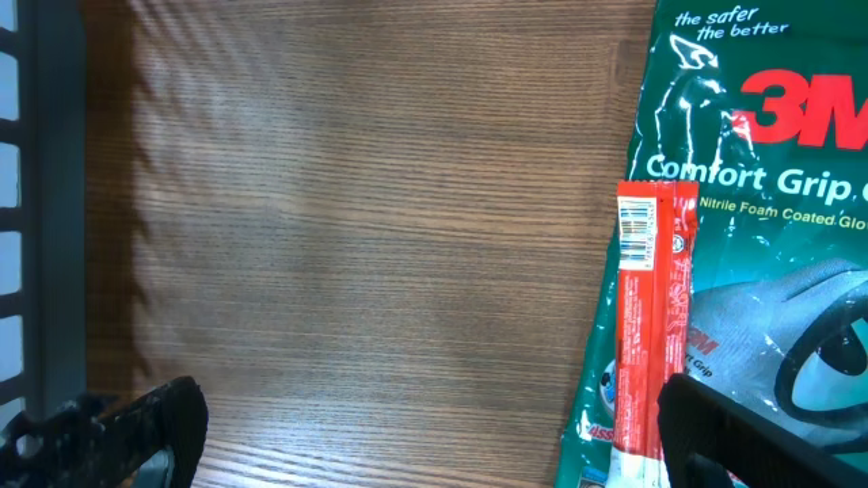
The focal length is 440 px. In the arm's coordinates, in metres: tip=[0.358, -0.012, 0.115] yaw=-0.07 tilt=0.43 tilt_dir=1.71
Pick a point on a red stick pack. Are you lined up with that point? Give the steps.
Red stick pack: at (655, 202)
Spot straight below the gripper: (457, 304)
Error right in the picture ≈ 0.087 m
Error up in the picture ≈ 0.050 m
Picture right, in the arm's axes = (cos(yaw), sin(yaw)) = (cos(-0.07), sin(-0.07)) = (0.998, -0.070)
Picture up, in the arm's axes = (-sin(yaw), cos(yaw)) = (0.070, 0.998)
Move = error right × picture right + error up × picture up = 0.087 × (0.998, -0.070) + 0.050 × (0.070, 0.998) = (0.090, 0.044) m
New position = tip + move = (0.358, -0.012) + (0.090, 0.044) = (0.448, 0.032) m
Length of the move = √(0.090² + 0.044²) = 0.100 m
Lined up (within 0.02 m)? 0.100 ≥ 0.02, so no
